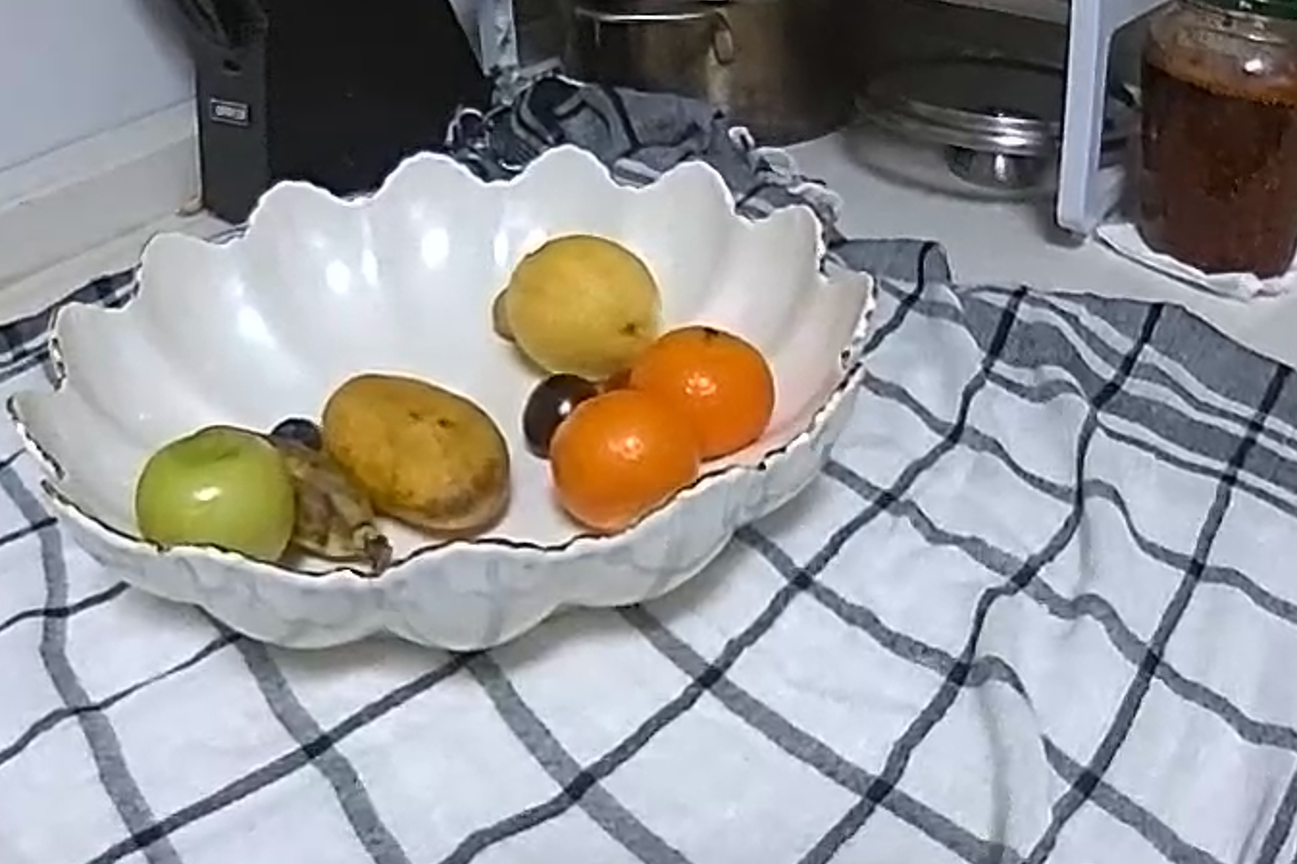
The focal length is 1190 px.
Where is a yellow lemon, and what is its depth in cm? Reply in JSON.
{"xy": [582, 308], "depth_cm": 42.4}
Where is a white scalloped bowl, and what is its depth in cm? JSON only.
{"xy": [356, 276], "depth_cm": 49.2}
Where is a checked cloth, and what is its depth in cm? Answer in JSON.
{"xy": [549, 863], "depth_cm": 29.1}
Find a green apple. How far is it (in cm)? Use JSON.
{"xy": [216, 487], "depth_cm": 33.8}
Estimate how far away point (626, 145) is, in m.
0.643
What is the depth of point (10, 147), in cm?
61.2
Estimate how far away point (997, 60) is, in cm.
66.8
